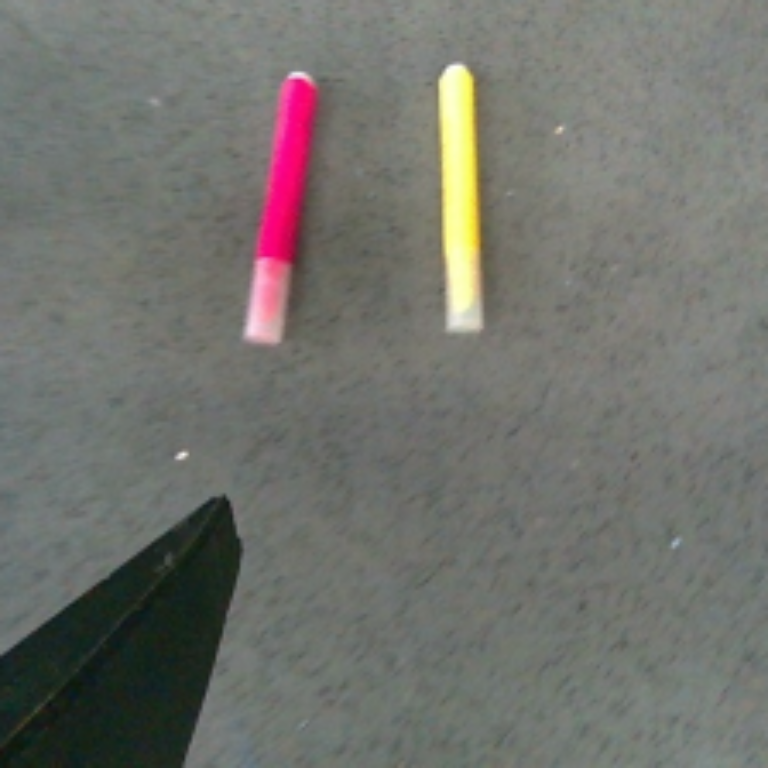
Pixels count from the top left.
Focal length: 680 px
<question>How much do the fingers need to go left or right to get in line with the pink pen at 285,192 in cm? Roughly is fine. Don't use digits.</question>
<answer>Left eight centimetres.</answer>
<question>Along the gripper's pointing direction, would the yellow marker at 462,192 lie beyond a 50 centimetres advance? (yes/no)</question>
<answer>No.</answer>
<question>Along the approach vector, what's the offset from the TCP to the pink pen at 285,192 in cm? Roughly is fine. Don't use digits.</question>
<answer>Twenty-three centimetres.</answer>
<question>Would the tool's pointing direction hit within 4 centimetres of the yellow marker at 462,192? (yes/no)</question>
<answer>Yes.</answer>
